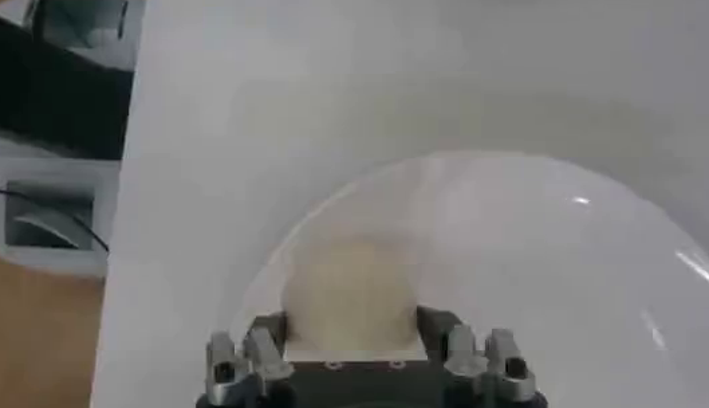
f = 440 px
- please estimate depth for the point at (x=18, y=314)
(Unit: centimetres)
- The camera is 101.3 cm from the point at (x=18, y=314).
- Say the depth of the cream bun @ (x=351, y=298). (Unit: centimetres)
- About 19.0 cm from the camera.
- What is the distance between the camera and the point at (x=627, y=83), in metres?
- Roughly 0.297 m from the viewpoint.
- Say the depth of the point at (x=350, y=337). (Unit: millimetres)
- About 186 mm.
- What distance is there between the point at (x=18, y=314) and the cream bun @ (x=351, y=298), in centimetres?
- Around 118.6 cm, point to point.
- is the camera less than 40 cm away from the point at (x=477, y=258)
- Yes
